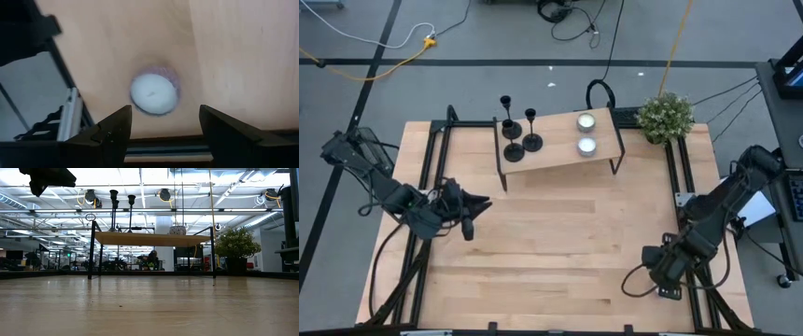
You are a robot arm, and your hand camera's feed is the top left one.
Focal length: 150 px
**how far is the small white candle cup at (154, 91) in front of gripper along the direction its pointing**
6.9 centimetres

